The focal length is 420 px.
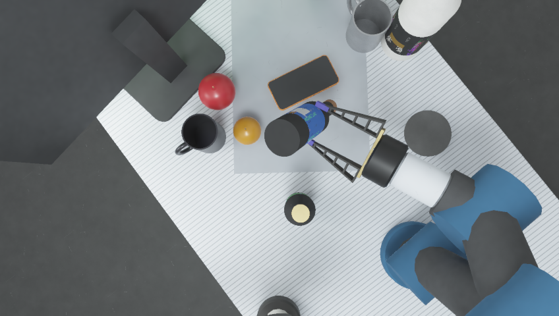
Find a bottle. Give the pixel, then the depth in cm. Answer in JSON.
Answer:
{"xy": [296, 128], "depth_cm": 62.6}

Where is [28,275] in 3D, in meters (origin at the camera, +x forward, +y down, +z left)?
(1.739, 0.489, 1.043)

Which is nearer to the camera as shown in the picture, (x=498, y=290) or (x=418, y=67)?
(x=498, y=290)

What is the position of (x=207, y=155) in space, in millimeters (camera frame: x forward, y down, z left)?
(943, -7, 161)

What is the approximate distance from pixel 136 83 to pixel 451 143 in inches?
28.34

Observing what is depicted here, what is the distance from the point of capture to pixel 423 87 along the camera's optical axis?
3.072ft

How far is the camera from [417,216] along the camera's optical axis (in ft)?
3.018

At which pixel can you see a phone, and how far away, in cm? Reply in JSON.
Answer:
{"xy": [303, 82], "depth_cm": 93.6}

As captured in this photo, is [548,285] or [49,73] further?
[49,73]

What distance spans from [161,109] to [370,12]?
0.506 meters

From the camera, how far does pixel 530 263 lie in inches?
21.16

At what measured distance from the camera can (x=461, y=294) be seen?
0.589 metres

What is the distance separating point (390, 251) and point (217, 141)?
43.1 cm

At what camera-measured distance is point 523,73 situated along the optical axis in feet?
5.648

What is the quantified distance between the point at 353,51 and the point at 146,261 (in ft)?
4.120

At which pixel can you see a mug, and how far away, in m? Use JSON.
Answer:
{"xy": [201, 135], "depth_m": 0.942}

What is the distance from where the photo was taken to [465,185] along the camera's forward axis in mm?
639

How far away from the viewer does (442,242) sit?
769mm

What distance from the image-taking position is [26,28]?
1.743 feet
